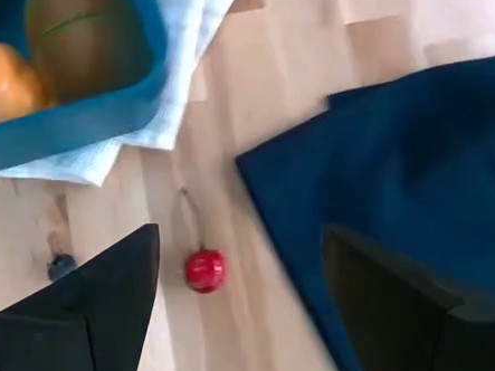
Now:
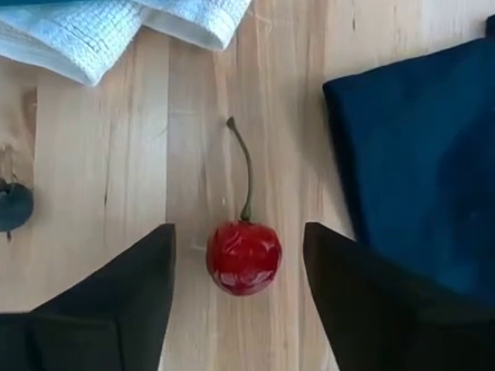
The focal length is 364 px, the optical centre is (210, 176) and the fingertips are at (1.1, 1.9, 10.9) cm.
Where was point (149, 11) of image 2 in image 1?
[122, 142]
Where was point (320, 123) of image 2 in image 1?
[238, 182]
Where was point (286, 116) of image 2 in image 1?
[217, 181]
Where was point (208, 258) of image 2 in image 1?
[184, 276]
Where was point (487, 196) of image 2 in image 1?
[343, 209]
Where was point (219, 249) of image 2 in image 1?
[190, 269]
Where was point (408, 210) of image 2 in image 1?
[301, 227]
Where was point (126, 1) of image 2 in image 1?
[109, 139]
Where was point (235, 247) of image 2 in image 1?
[199, 266]
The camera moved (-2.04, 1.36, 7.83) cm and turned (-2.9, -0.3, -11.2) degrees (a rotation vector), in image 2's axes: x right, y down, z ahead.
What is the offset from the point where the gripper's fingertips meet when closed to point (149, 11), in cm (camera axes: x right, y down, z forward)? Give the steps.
Match in image 1: (122, 142)
Lens distortion: small
Without the rotation = (122, 142) rotated by (2.9, 0.3, 11.2) degrees = (134, 107)
Parallax in y = 107 − 11 = 96 px
Pixels from centre = 107 − 176 = -69 px
Depth = (focal length × move down − pixels from centre × move ahead) ÷ parallax = (364 × 1.36 − (-69) × 7.83) ÷ 96 = (495.04 − (-540.27)) ÷ 96 = 1035.31 ÷ 96 = 10.8 cm
Right of the camera = (x − centre x) × depth ÷ focal length = (149 − 210) × 10.8 ÷ 364 = -1.8 cm
Down from the camera = (y − centre y) × depth ÷ focal length = (11 − 176) × 10.8 ÷ 364 = -4.9 cm
Offset = (right, down, depth) − fingertips = (-1.8, -4.9, 10.8) − (1.1, 1.9, 10.9) = (-2.9, -6.8, -0.1) cm
Would the fingertips close on that exact spot? no
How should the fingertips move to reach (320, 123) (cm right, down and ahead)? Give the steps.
Match in image 1: (238, 182)
Lens distortion: small
Without the rotation = (238, 182) rotated by (2.9, 0.3, 11.2) degrees = (240, 169)
Parallax in x = 240 − 320 = -80 px
Pixels from centre = 240 − 210 = 30 px
Depth = (focal length × move right − pixels from centre × move ahead) ÷ parallax = (364 × (-2.04) − 30 × 7.83) ÷ (-80) = (-742.56 − 234.9) ÷ (-80) = -977.46 ÷ (-80) = 12.2 cm
Right of the camera = (x − centre x) × depth ÷ focal length = (320 − 210) × 12.2 ÷ 364 = 3.7 cm
Down from the camera = (y − centre y) × depth ÷ focal length = (123 − 176) × 12.2 ÷ 364 = -1.8 cm
Offset = (right, down, depth) − fingertips = (3.7, -1.8, 12.2) − (1.1, 1.9, 10.9) = (2.6, -3.7, 1.3) cm
Would the fingertips close on that exact spot? no
